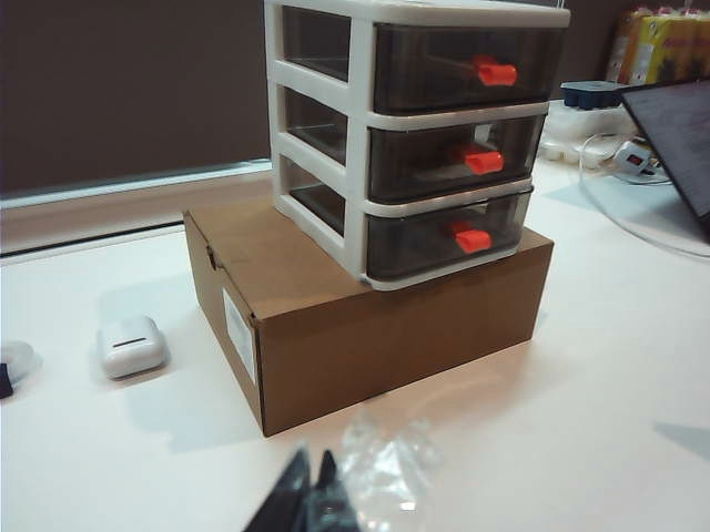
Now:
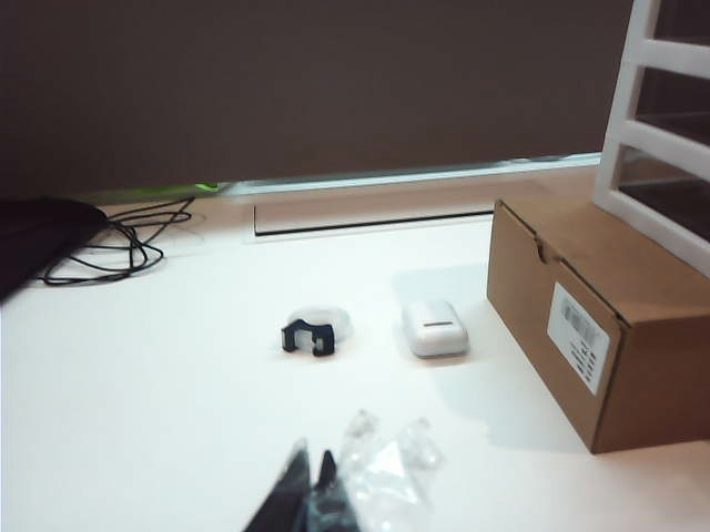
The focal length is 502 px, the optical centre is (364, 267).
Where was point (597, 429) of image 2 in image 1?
[262, 415]
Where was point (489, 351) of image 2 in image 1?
[189, 359]
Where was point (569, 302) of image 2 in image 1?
[231, 304]
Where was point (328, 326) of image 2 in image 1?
[4, 365]
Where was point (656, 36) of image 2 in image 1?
[285, 56]
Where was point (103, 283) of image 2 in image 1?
out of view
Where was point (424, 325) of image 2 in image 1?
[113, 346]
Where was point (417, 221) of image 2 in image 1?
[142, 232]
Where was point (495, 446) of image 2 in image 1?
[175, 453]
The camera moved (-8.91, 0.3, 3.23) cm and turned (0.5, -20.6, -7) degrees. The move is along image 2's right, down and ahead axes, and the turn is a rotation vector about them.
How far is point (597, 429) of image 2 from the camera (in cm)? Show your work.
In image 1: (262, 415)
Lens distortion: small
Without the rotation = (262, 415) rotated by (-0.5, 20.6, 7) degrees = (427, 415)
Disparity in x = 427 - 597 = -170 px
Pixels from centre = 427 - 364 = 63 px
Depth = (focal length * move right - pixels from centre * move ahead) / disparity = (502 * (-8.91) - 63 * 3.23) / (-170) = (-4472.82 - 203.49) / (-170) = -4676.31 / (-170) = 27.5 cm
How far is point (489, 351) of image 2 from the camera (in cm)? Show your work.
In image 1: (189, 359)
Lens distortion: small
Without the rotation = (189, 359) rotated by (-0.5, 20.6, 7) degrees = (366, 348)
Disparity in x = 366 - 489 = -123 px
Pixels from centre = 366 - 364 = 2 px
Depth = (focal length * move right - pixels from centre * move ahead) / disparity = (502 * (-8.91) - 2 * 3.23) / (-123) = (-4472.82 - 6.46) / (-123) = -4479.28 / (-123) = 36.4 cm
